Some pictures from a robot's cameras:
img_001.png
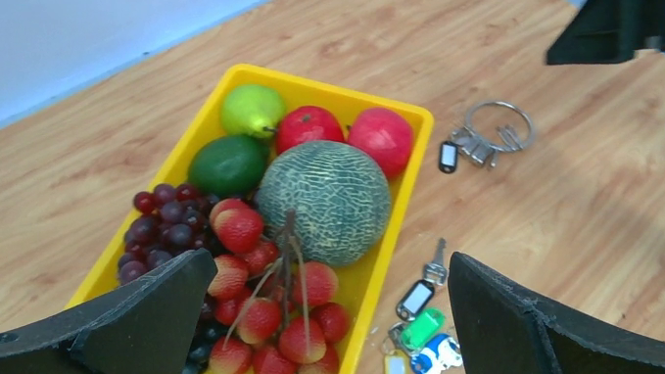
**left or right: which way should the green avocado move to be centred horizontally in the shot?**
Right.

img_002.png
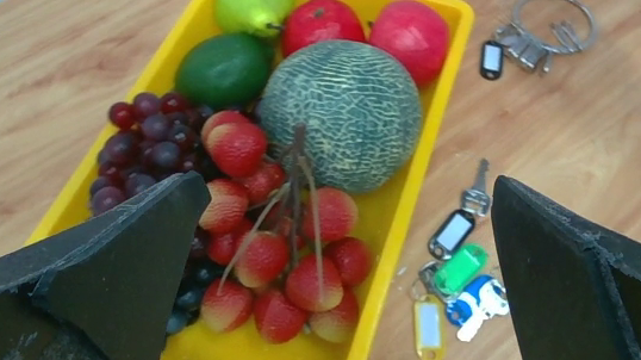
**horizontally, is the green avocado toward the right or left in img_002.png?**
Left.

